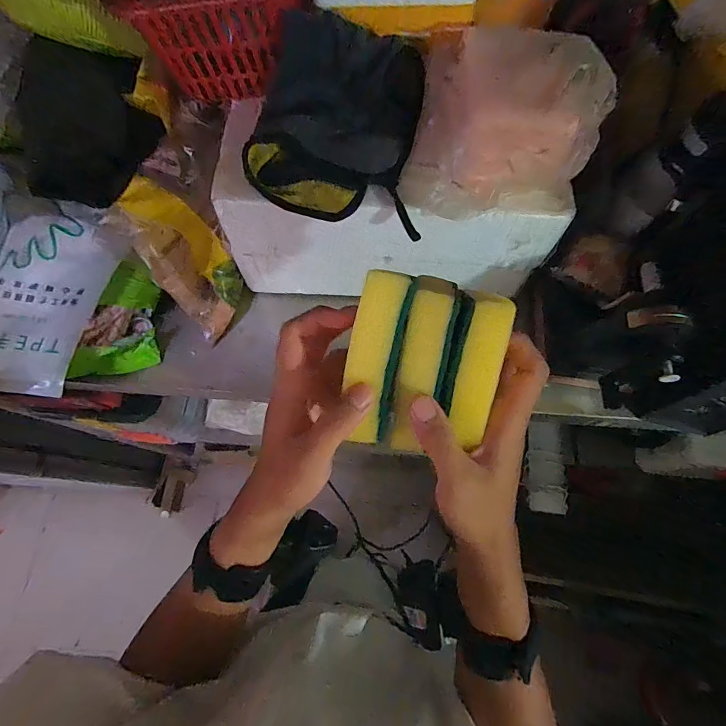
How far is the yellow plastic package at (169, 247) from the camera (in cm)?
44.3
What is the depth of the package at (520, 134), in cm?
35.0
